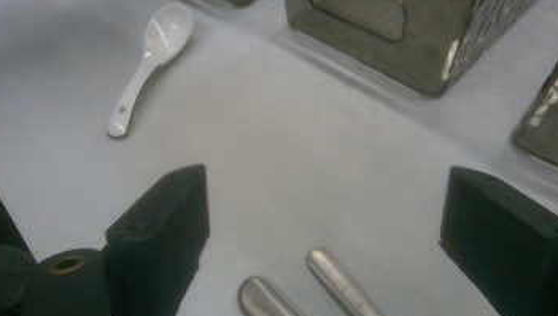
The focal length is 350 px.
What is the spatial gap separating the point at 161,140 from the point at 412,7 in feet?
0.601

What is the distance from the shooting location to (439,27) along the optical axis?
196 mm

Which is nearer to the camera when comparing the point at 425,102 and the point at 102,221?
the point at 102,221

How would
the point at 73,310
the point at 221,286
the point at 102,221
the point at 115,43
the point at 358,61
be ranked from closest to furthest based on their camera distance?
the point at 73,310
the point at 221,286
the point at 102,221
the point at 358,61
the point at 115,43

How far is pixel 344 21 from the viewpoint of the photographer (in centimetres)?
25.1

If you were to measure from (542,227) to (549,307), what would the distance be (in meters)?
0.016

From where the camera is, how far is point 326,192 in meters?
0.205

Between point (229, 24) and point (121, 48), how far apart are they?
0.099 m

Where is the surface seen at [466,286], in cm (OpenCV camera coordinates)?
(9.2, 6.3, 16.4)

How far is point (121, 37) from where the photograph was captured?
32.6cm

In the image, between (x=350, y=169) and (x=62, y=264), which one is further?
(x=350, y=169)

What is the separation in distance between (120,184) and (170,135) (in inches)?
1.85

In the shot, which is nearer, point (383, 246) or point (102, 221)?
point (383, 246)

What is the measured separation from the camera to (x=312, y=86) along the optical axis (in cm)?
25.9

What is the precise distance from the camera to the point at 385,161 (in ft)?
0.698

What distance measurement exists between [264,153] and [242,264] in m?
0.074

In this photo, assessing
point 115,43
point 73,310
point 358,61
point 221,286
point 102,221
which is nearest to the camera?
point 73,310

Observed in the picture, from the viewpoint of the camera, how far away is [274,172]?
0.715 feet

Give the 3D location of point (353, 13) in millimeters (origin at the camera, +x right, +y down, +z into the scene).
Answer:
(53, -102, 242)

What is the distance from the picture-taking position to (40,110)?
28.0cm

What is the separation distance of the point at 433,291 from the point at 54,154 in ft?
0.845

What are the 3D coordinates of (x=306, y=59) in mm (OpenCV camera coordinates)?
(22, -79, 278)

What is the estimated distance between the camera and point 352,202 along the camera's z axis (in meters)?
0.199
